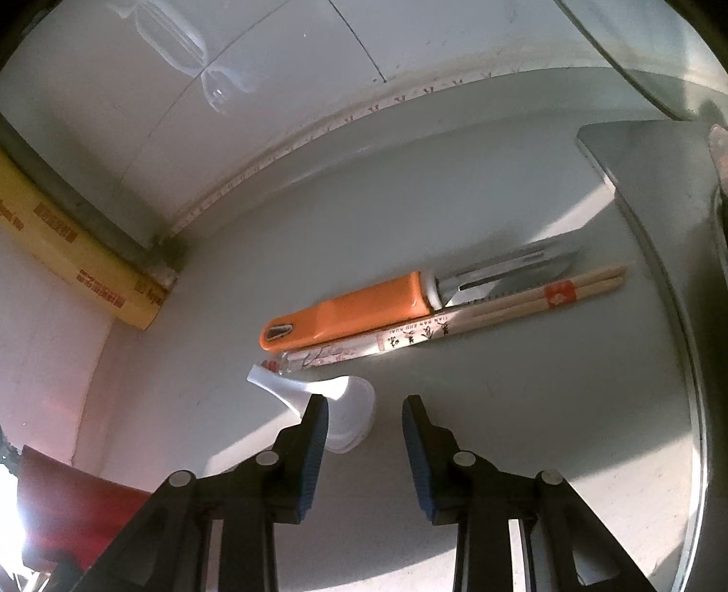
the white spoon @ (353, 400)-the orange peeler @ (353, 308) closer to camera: The white spoon.
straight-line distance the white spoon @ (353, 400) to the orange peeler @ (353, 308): 51 mm.
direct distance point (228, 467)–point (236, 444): 18 mm.
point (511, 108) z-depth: 210 mm.
